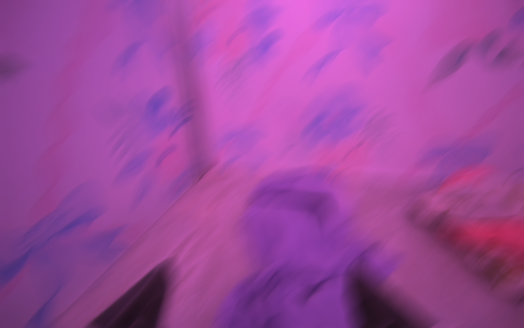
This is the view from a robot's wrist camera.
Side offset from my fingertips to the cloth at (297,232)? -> right 5.7 cm
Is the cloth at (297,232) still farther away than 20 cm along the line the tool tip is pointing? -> no
